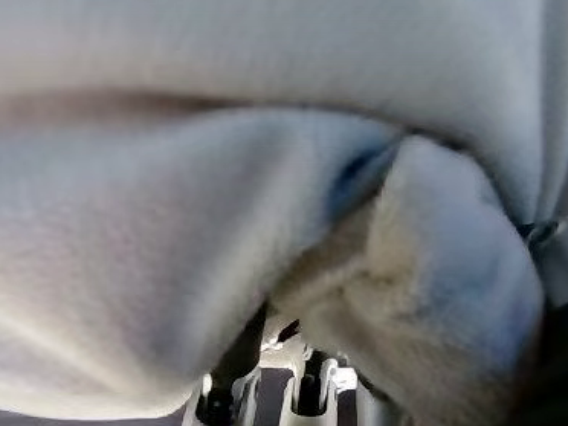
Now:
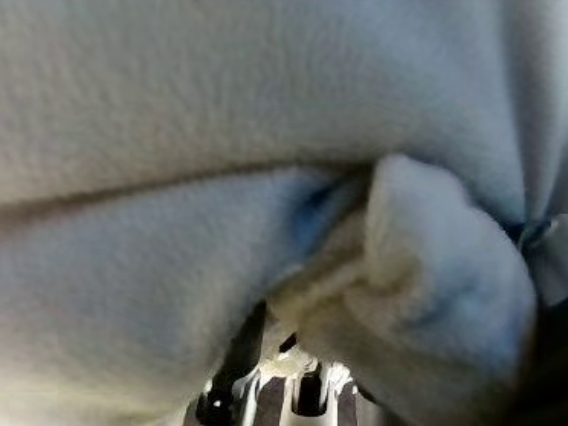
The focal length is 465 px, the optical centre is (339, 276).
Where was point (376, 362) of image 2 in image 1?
on the gripper
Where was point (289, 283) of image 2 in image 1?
moved
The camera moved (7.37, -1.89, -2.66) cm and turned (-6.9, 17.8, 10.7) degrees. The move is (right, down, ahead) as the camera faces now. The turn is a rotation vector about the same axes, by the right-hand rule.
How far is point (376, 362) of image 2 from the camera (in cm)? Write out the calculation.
In image 1: it moves with the camera, so can't triangulate
Depth by eye ≈ 6.7 cm
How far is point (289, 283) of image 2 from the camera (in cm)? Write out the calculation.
In image 1: it moved, so can't triangulate
Depth by eye ≈ 7.3 cm
